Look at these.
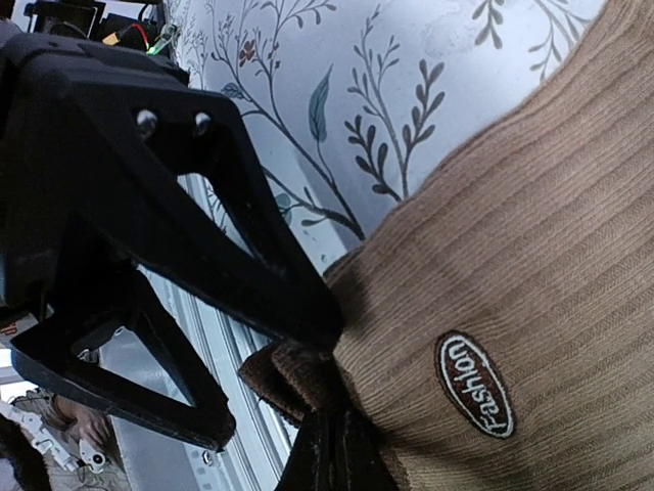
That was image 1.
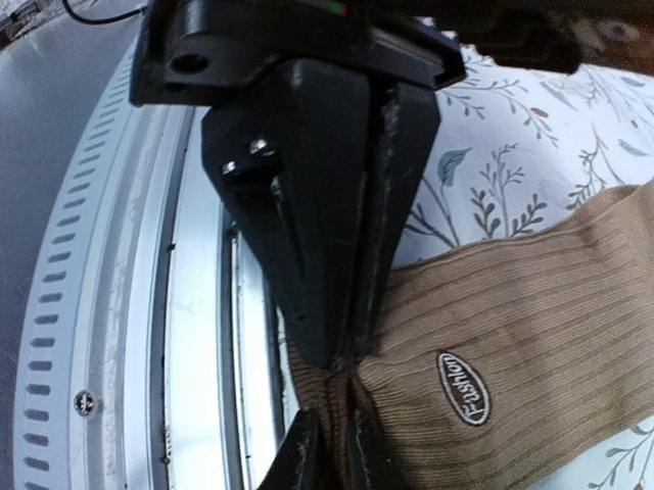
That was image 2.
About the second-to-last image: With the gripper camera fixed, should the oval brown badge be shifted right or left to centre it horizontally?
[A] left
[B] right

A

